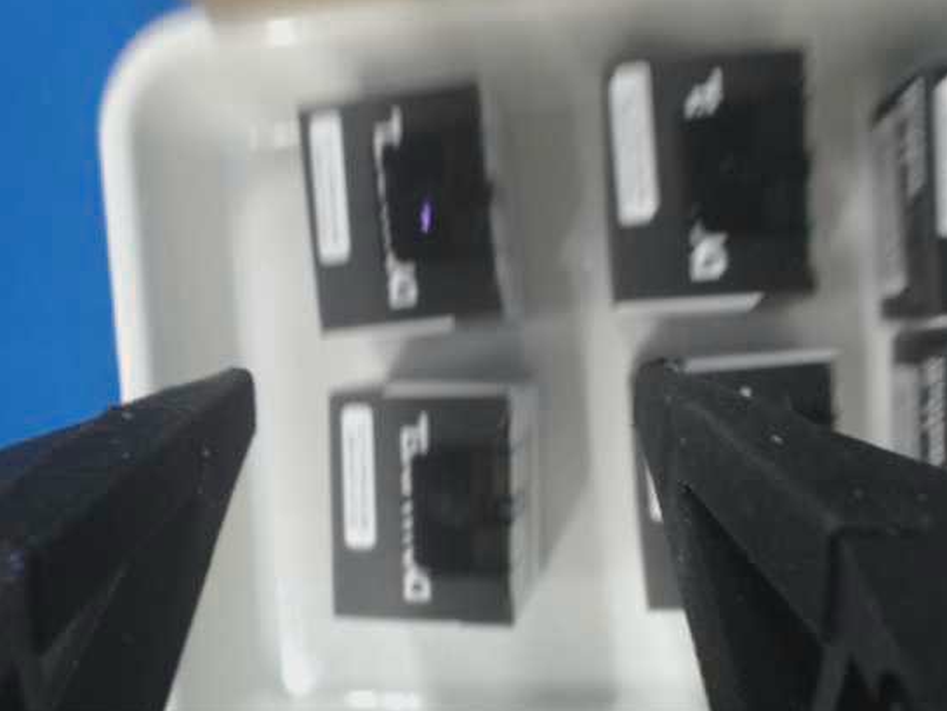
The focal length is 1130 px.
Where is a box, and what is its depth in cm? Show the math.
Location: (435, 463)
Opposite edges: (432, 384), (436, 619)
Size in the image = √((436 - 432)² + (619 - 384)²) = 235 px
Real size ≈ 5.8 cm
Distance from the camera = focal length · real size / size in the image = 1130 · 5.8 / 235 = 27.9 cm
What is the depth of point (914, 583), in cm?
8.3
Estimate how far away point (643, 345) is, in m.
0.322
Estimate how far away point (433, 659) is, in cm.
33.6
